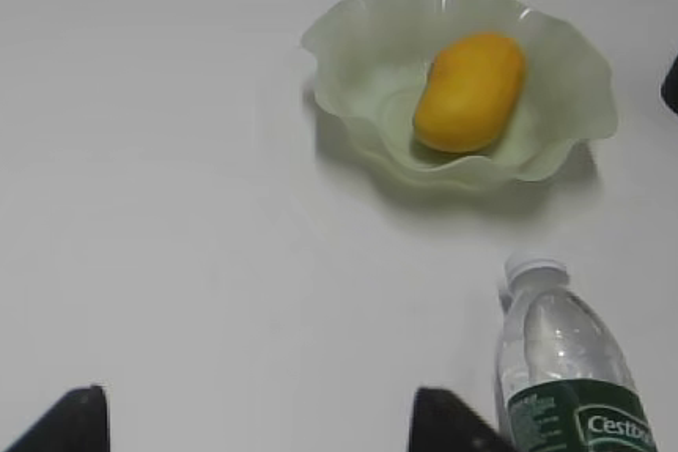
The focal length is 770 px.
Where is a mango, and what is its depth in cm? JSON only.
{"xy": [469, 92], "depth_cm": 51.4}
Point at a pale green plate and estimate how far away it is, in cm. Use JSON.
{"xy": [367, 59], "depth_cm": 59.0}
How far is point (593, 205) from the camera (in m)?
0.516
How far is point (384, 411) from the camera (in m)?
0.400
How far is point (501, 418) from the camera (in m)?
0.399
